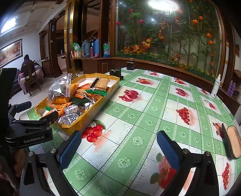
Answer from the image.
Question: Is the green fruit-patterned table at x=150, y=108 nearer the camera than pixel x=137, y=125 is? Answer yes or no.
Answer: no

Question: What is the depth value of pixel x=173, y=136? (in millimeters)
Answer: 192 millimeters

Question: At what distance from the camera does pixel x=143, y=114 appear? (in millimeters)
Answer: 260 millimeters

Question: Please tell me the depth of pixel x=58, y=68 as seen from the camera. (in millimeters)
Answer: 2960 millimeters

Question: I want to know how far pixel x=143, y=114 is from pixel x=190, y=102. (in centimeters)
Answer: 26.3 centimeters

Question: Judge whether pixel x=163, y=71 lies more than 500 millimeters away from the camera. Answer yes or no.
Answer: yes

